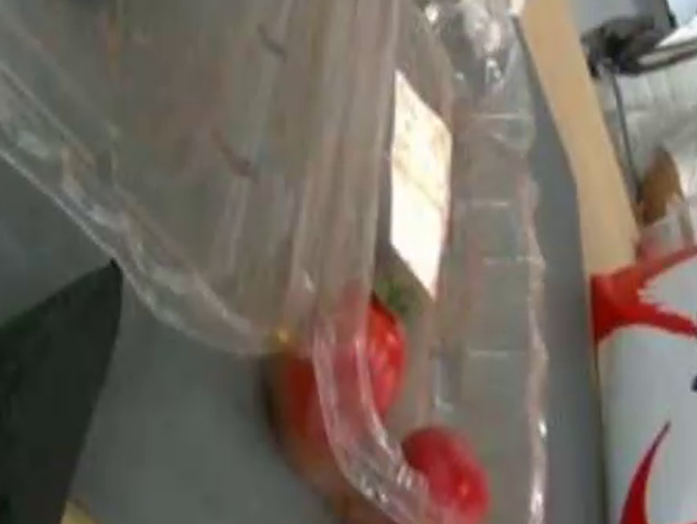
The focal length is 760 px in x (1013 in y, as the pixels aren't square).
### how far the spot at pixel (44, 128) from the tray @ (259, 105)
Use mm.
67 mm

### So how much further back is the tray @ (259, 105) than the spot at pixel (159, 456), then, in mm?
51 mm

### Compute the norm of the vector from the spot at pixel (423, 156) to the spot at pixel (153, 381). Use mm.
131 mm

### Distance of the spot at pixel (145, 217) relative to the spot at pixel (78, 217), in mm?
16 mm

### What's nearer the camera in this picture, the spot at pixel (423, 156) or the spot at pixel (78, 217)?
the spot at pixel (78, 217)

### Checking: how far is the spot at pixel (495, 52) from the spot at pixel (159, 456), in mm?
210 mm

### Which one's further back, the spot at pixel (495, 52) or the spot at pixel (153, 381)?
the spot at pixel (495, 52)

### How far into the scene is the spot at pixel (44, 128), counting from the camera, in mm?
129 mm

